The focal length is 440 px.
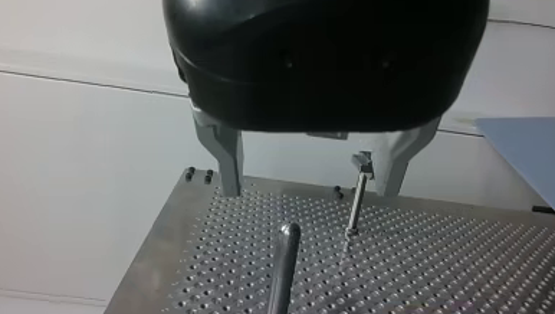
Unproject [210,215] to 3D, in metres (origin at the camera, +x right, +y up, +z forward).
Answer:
(-0.087, -0.076, 0.569)

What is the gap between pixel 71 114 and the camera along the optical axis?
1126 millimetres

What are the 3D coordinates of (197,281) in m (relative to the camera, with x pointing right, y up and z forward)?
(-0.078, -0.122, 0.428)

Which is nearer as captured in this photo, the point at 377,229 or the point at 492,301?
the point at 492,301

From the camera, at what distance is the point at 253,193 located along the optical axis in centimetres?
65.4

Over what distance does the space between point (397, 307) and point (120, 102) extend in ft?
2.966

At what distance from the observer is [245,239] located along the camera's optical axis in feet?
1.715

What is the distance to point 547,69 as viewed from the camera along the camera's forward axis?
1099mm

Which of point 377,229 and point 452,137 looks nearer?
point 377,229

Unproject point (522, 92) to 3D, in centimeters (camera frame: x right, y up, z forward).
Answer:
(62.6, 16.3, 112.2)

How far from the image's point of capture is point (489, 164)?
1.168 m

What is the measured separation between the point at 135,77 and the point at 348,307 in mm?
869

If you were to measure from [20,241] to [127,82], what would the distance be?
569 mm

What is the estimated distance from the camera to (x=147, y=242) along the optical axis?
0.483 m

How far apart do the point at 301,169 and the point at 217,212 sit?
0.604 meters

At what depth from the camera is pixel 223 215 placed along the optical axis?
57.4 centimetres

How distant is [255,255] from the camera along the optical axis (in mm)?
488

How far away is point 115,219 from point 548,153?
1.105 m

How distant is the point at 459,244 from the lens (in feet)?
1.942

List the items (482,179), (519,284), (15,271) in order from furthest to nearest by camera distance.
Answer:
(15,271), (482,179), (519,284)

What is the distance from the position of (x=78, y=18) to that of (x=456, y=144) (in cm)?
99.8

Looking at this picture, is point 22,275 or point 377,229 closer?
point 377,229

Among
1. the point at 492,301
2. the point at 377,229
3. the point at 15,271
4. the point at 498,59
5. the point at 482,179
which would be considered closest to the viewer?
the point at 492,301
